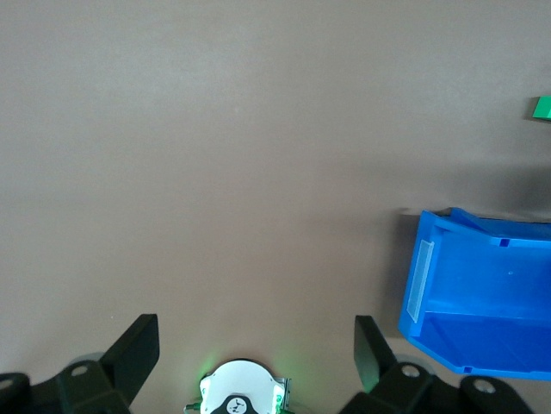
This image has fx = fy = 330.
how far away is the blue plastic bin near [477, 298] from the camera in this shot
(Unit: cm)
64 centimeters
